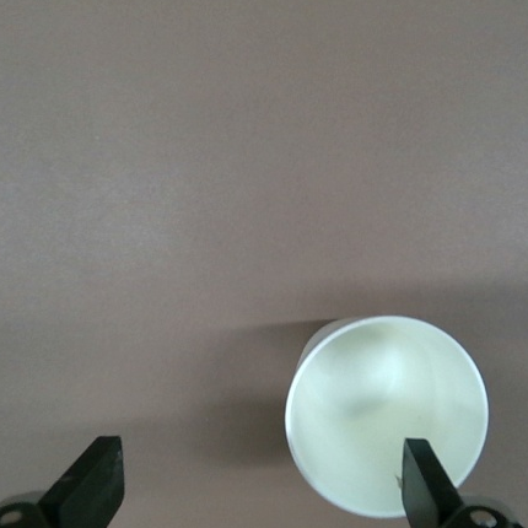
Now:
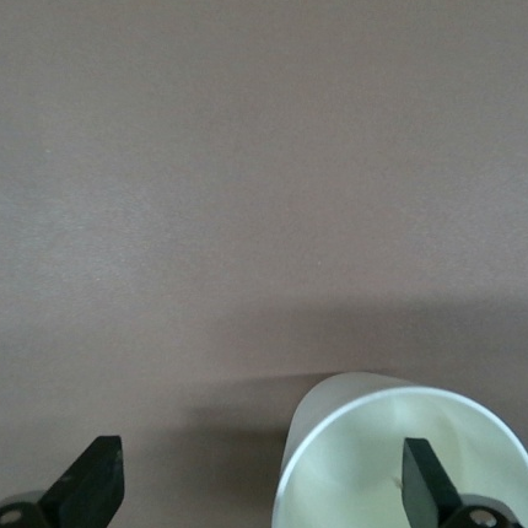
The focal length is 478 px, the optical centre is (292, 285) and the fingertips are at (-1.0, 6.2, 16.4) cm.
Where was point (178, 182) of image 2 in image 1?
[205, 162]
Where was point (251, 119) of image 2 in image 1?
[265, 108]
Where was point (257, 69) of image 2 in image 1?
[269, 65]
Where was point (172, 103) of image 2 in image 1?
[199, 95]
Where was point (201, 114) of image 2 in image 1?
[223, 104]
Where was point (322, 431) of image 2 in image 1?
[322, 363]
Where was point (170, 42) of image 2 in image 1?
[195, 42]
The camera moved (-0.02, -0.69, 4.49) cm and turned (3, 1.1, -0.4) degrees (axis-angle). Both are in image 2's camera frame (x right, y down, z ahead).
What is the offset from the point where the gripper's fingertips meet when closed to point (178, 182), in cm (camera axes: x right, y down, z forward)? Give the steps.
Match in image 1: (205, 162)
Lens distortion: small
With the camera's turn undone = (205, 162) rotated by (-3, -1.1, 0.4) degrees = (197, 187)
Parallax in x = 197 - 178 = 19 px
Pixels from centre = 197 - 292 = -95 px
Depth = (focal length * move right - pixels from centre * move ahead) / parallax = (478 * (-0.02) - (-95) * 4.49) / 19 = (-9.56 - (-426.55)) / 19 = 416.99 / 19 = 21.9 cm
Right of the camera = (x - centre x) * depth / focal length = (178 - 292) * 21.9 / 478 = -5.2 cm
Down from the camera = (y - centre y) * depth / focal length = (182 - 285) * 21.9 / 478 = -4.7 cm
Offset = (right, down, depth) - fingertips = (-5.2, -4.7, 21.9) - (-1.0, 6.2, 16.4) = (-4.2, -10.9, 5.5) cm
If I closed now, would that point be between the fingertips? no
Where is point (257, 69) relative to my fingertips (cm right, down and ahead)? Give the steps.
Match in image 1: (269, 65)
Lens distortion: small
With the camera's turn undone = (269, 65) rotated by (-3, -1.1, 0.4) degrees = (262, 94)
Parallax in y = 94 - 69 = 25 px
Pixels from centre = 94 - 285 = -191 px
Depth = (focal length * move down - pixels from centre * move ahead) / parallax = (478 * (-0.69) - (-191) * 4.49) / 25 = (-329.82 - (-857.59)) / 25 = 527.77 / 25 = 21.1 cm
Right of the camera = (x - centre x) * depth / focal length = (257 - 292) * 21.1 / 478 = -1.5 cm
Down from the camera = (y - centre y) * depth / focal length = (69 - 285) * 21.1 / 478 = -9.5 cm
Offset = (right, down, depth) - fingertips = (-1.5, -9.5, 21.1) - (-1.0, 6.2, 16.4) = (-0.5, -15.7, 4.7) cm
If I closed now, would that point be between the fingertips? no
